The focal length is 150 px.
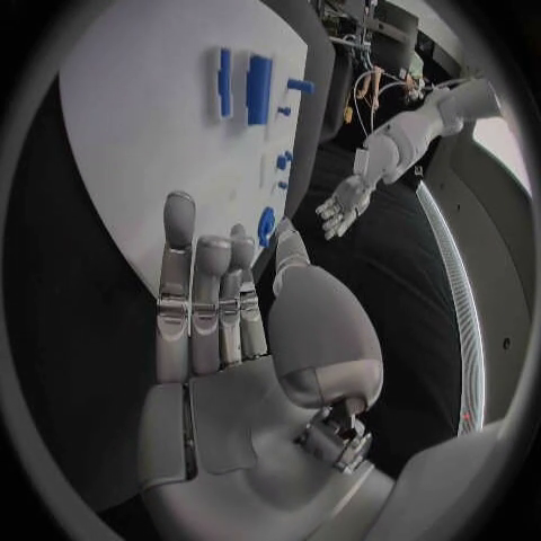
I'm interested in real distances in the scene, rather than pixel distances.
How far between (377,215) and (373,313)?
1.01 m

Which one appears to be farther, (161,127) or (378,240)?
(378,240)

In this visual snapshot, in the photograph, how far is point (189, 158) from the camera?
112 millimetres

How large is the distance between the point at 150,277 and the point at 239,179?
0.15 m

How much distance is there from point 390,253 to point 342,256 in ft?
1.80

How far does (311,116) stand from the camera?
38.7 centimetres

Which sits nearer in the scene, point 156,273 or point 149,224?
point 149,224

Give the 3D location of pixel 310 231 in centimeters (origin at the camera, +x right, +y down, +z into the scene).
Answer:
(33.7, -23.9, 114.2)

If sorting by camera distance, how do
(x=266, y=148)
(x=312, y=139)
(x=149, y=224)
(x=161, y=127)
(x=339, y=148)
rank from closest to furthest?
(x=161, y=127) < (x=149, y=224) < (x=266, y=148) < (x=312, y=139) < (x=339, y=148)

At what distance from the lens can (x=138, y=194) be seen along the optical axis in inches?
3.20

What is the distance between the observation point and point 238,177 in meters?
0.19

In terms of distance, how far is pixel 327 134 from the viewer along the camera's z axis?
1.11 m

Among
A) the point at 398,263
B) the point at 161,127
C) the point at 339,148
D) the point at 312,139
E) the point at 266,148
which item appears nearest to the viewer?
the point at 161,127

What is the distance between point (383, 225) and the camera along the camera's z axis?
4.151ft

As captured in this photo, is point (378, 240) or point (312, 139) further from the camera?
point (378, 240)

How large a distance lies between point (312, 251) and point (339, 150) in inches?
87.37

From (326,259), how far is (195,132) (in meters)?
1.02

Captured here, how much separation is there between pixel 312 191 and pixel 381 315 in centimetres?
110.5

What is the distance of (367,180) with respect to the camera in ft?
1.03

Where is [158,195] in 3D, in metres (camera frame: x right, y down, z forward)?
(-0.087, -0.048, 0.098)

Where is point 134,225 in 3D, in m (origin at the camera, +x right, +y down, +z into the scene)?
(-0.100, -0.027, 0.088)

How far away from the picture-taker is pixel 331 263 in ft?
3.24

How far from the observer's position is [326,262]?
994 mm
